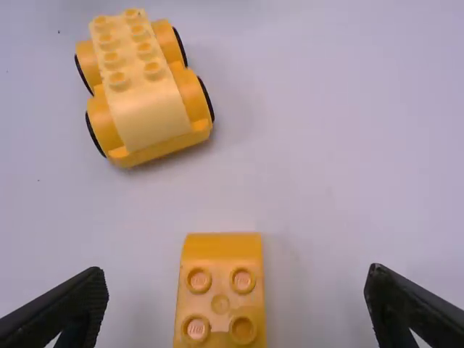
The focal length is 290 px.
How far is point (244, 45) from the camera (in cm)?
20.0
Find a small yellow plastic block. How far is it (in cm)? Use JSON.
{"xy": [220, 312], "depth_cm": 9.1}
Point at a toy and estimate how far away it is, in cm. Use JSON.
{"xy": [150, 109], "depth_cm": 12.6}
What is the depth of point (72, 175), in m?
0.15
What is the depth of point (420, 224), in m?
0.13
